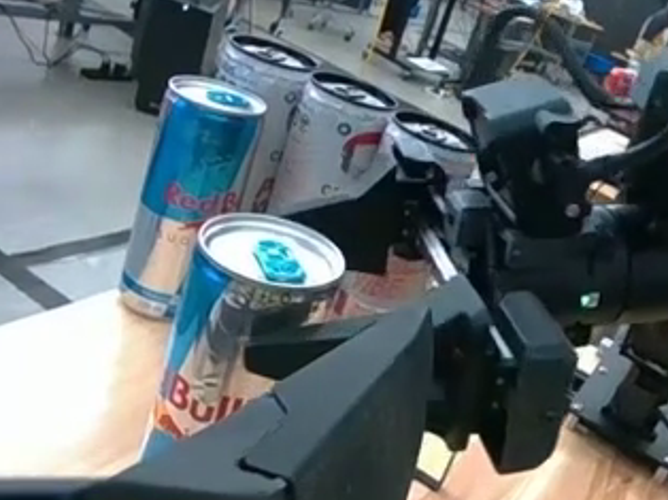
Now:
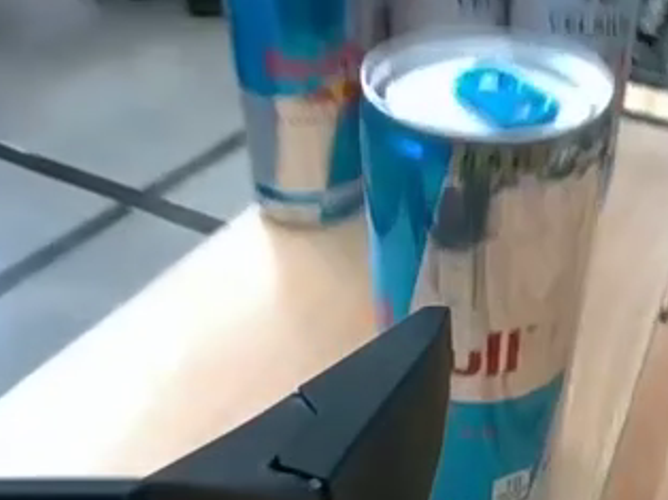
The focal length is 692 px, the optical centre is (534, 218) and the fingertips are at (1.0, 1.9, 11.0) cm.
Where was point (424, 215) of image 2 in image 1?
[211, 317]
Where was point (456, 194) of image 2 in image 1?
[231, 313]
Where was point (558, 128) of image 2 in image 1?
[296, 286]
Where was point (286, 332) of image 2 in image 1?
[99, 390]
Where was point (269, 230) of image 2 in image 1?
[121, 313]
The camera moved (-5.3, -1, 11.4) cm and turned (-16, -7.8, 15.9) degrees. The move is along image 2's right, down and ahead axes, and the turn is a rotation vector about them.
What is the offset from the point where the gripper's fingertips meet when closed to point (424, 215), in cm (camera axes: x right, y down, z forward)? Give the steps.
In image 1: (211, 317)
Lens distortion: small
Without the rotation = (211, 317) rotated by (16, 7.8, -15.9) degrees = (333, 192)
Shift in x = 333 - 424 = -91 px
Pixels from centre = 333 - 534 = -201 px
Depth = (focal length * move right - pixels from centre * move ahead) / shift = (692 * (-5.3) - (-201) * 11.4) / (-91) = (-3667.6 - (-2291.4)) / (-91) = -1376.2 / (-91) = 15.1 cm
Right of the camera = (x - centre x) * depth / focal length = (424 - 534) * 15.1 / 692 = -2.4 cm
Down from the camera = (y - centre y) * depth / focal length = (215 - 218) * 15.1 / 692 = -0.1 cm
Offset = (right, down, depth) - fingertips = (-2.4, -0.1, 15.1) - (1.0, 1.9, 11.0) = (-3.4, -2.0, 4.1) cm
Between the fingers? no
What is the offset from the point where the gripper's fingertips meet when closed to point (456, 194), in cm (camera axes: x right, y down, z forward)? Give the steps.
In image 1: (231, 313)
Lens distortion: small
Without the rotation = (231, 313) rotated by (16, 7.8, -15.9) degrees = (349, 183)
Shift in x = 349 - 456 = -107 px
Pixels from centre = 349 - 534 = -185 px
Depth = (focal length * move right - pixels from centre * move ahead) / shift = (692 * (-5.3) - (-185) * 11.4) / (-107) = (-3667.6 - (-2109)) / (-107) = -1558.6 / (-107) = 14.6 cm
Right of the camera = (x - centre x) * depth / focal length = (456 - 534) * 14.6 / 692 = -1.6 cm
Down from the camera = (y - centre y) * depth / focal length = (194 - 218) * 14.6 / 692 = -0.5 cm
Offset = (right, down, depth) - fingertips = (-1.6, -0.5, 14.6) - (1.0, 1.9, 11.0) = (-2.6, -2.4, 3.6) cm
Between the fingers? no
